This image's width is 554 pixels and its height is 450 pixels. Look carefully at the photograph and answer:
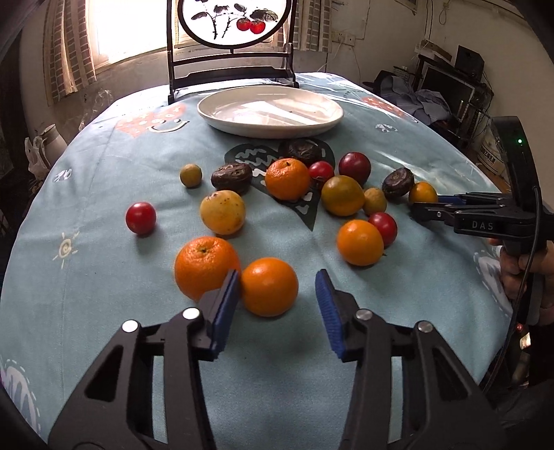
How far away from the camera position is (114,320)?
0.11 metres

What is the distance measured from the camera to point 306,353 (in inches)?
4.57

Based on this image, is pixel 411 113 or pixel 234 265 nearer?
pixel 234 265

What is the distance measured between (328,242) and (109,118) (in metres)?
0.57

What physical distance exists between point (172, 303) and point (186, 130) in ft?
0.93

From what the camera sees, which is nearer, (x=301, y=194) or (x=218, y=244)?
(x=218, y=244)

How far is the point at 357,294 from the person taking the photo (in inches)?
5.76

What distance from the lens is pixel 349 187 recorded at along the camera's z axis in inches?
7.29

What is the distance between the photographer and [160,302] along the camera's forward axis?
132 millimetres

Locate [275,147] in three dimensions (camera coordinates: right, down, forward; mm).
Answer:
(-3, -98, 281)

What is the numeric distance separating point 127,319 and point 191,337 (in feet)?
0.34

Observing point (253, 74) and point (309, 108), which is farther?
point (253, 74)

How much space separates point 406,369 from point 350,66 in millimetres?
1574

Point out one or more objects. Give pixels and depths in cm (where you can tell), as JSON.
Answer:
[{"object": "blue tablecloth", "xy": [104, 284], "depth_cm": 13.1}, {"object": "white plate", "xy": [221, 120]}, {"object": "small orange", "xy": [270, 286], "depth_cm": 11.2}]

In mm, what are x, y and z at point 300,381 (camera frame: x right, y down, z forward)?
(14, 99, 102)

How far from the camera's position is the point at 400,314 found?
0.13m

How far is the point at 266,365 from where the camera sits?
0.11 metres

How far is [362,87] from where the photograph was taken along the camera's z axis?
1.21 metres
